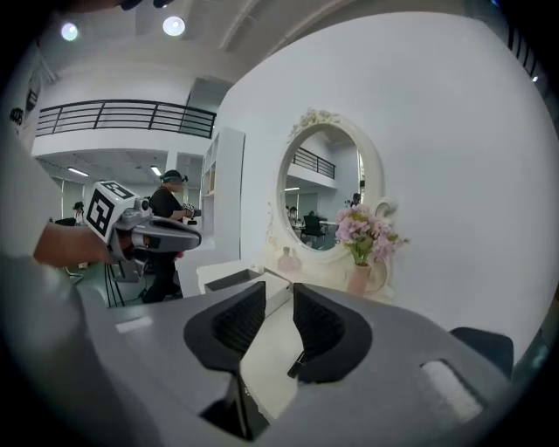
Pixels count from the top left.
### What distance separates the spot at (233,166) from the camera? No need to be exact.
The spot at (233,166) sits about 1097mm away.

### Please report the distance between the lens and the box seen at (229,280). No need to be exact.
About 555mm from the camera.

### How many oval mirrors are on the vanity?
There is one oval mirror.

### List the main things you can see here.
I can see a white vanity with a mirror, a vase of flowers, an open drawer, black gripper jaws, a person in dark clothes, a white shelf unit and a balcony railing.

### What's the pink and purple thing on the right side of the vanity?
It's a bunch of flowers in a vase.

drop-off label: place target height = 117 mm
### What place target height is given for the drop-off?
The place target height is 117 mm.

